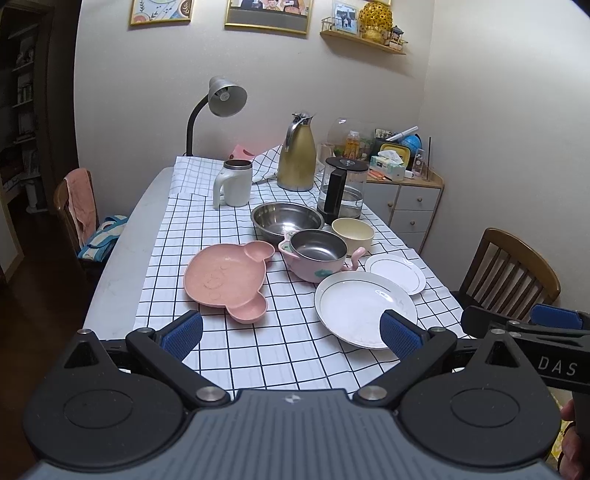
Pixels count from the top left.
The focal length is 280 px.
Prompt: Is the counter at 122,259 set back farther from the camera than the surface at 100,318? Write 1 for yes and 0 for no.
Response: 1

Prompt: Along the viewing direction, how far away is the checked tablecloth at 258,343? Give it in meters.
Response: Looks like 0.434 meters.

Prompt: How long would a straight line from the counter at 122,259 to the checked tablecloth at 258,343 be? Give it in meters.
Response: About 0.393 meters, straight-line.

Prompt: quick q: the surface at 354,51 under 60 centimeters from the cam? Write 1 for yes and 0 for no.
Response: 0

